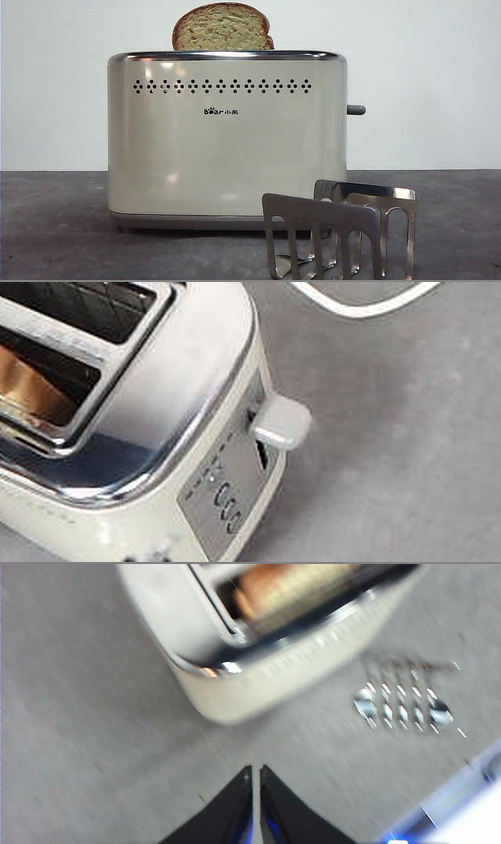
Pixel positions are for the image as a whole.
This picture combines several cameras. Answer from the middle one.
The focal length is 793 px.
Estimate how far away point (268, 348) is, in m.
0.590
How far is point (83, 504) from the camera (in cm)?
36.6
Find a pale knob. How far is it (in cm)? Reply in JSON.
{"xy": [279, 422], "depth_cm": 40.7}
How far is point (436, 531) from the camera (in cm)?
49.8
